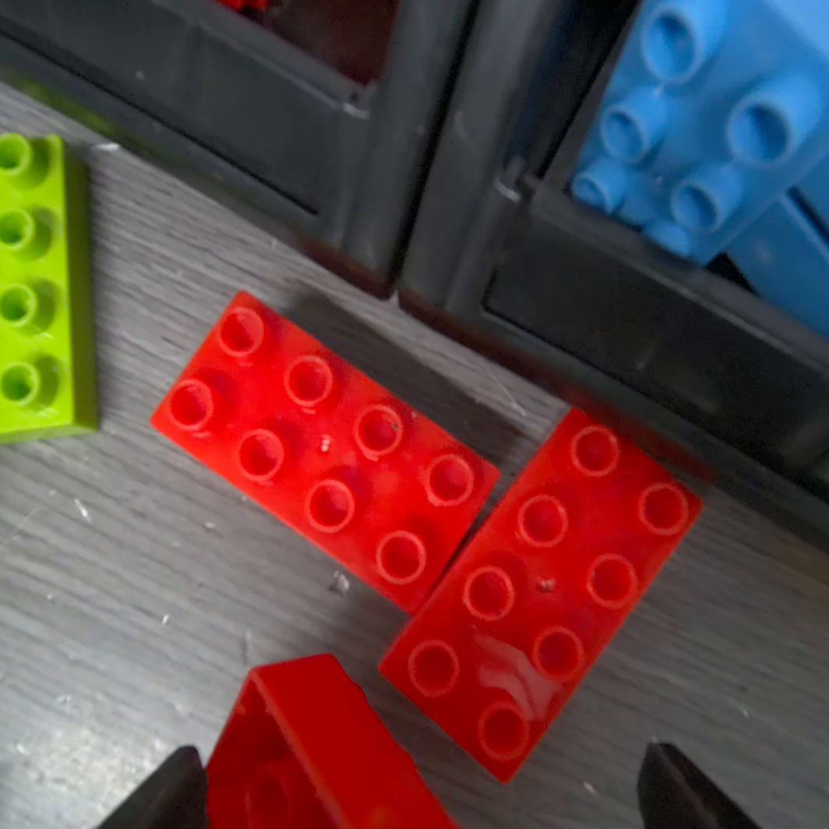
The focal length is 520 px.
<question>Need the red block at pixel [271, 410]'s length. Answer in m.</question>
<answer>0.062</answer>
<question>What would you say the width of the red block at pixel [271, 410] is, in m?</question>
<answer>0.030</answer>
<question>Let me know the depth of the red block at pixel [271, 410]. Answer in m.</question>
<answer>0.102</answer>
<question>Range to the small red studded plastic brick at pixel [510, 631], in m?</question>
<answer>0.099</answer>
